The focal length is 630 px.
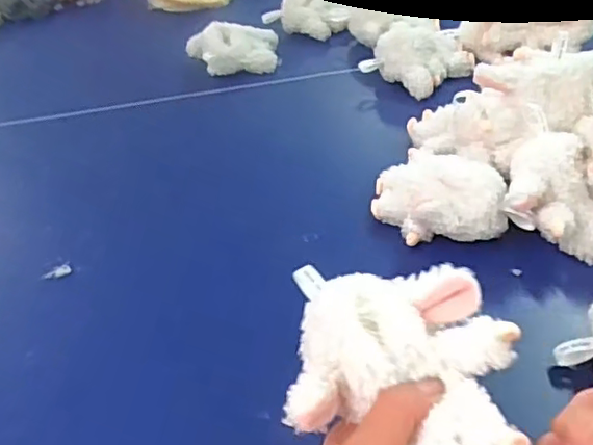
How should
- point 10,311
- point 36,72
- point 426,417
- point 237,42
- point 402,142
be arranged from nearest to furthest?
point 426,417, point 10,311, point 402,142, point 237,42, point 36,72

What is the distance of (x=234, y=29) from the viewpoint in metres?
0.841

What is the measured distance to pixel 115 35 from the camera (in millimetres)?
1162

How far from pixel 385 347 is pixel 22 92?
0.914m

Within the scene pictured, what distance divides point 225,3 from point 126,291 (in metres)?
0.675

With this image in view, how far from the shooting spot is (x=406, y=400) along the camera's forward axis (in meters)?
0.304

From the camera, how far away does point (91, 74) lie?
1.122 meters

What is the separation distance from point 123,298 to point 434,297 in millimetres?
293

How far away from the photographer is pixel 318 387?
1.040 ft

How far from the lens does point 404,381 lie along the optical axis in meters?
0.314

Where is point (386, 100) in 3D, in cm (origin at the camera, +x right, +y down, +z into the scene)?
(10.7, -14.6, 74.8)

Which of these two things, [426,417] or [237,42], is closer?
[426,417]

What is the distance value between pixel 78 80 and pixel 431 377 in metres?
0.964

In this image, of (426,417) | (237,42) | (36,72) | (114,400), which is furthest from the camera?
(36,72)

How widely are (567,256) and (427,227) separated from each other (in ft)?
0.385

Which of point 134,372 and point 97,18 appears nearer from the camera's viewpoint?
point 134,372

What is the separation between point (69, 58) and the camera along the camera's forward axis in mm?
1114

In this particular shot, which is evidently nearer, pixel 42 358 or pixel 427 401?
pixel 427 401

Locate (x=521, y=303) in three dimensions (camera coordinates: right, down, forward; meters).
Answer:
(0.173, 0.062, 0.483)

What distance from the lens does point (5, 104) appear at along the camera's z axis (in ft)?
3.299

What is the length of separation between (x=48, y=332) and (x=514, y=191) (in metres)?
0.390

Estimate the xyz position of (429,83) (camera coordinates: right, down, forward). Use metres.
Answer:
(0.157, -0.164, 0.741)

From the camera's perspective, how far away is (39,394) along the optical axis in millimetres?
457
